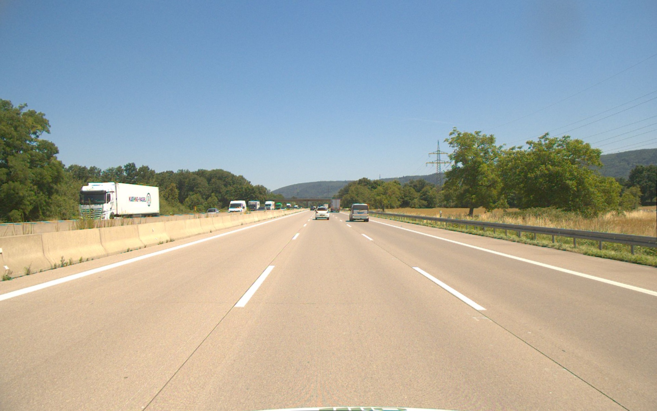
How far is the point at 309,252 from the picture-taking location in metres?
18.4

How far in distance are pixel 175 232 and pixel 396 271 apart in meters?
14.7

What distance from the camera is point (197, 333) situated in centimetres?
670

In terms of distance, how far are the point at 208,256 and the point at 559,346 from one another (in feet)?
41.0

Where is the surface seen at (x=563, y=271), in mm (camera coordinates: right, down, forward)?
(5681, 1626, 13697)

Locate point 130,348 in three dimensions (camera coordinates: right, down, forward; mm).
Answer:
(-2191, 1500, 5958)

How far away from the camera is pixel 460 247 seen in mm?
21235

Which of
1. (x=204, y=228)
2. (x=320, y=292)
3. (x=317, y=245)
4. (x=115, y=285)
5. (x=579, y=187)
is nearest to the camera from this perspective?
(x=320, y=292)

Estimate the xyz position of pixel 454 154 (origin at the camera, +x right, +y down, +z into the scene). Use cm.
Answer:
(1659, -616, 7576)

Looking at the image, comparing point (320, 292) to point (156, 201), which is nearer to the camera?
point (320, 292)

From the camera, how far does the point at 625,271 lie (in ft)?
45.3

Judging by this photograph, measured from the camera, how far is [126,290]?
9955 mm

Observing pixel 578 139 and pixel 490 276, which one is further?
pixel 578 139

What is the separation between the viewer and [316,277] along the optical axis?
1216cm

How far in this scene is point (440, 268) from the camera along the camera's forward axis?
46.1ft

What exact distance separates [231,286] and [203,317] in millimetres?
3050

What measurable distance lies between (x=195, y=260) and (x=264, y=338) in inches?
375

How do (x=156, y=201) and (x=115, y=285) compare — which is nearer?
(x=115, y=285)

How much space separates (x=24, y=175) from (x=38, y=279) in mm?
50197

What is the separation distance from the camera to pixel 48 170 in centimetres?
5981

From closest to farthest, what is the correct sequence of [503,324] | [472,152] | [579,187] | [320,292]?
1. [503,324]
2. [320,292]
3. [579,187]
4. [472,152]

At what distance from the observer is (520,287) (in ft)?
35.2

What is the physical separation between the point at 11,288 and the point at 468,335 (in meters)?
8.32
